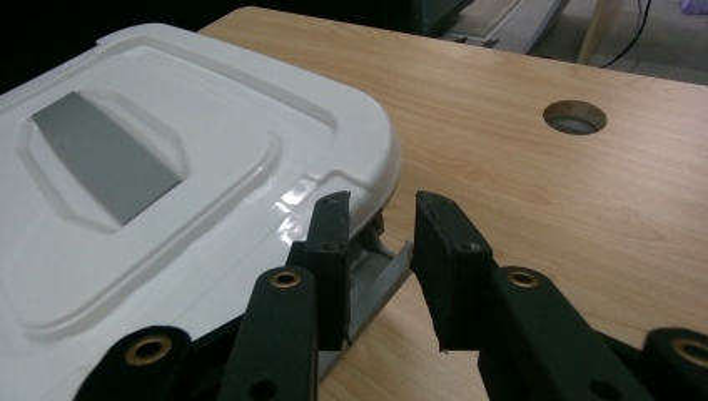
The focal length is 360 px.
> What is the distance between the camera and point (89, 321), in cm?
11.2cm.
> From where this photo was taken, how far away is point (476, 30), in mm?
1727mm.
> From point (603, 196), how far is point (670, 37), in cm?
177.9cm.
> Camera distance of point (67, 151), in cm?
18.6cm.
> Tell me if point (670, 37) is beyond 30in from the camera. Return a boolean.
True
